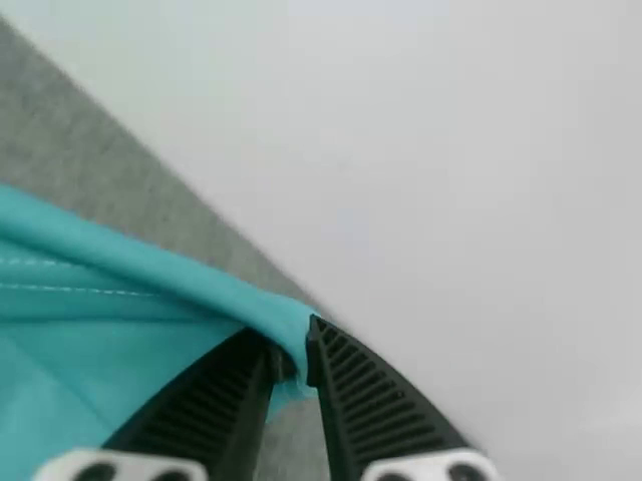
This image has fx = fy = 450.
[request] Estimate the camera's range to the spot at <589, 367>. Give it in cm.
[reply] ~43.6 cm.
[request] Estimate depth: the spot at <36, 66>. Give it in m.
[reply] ~0.358 m.
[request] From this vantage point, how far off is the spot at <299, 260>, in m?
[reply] ~0.466 m.
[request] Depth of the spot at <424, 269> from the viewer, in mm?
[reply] ~426 mm.
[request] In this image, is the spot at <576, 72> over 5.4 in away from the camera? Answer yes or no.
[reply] Yes.
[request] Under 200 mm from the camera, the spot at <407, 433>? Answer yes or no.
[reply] Yes.
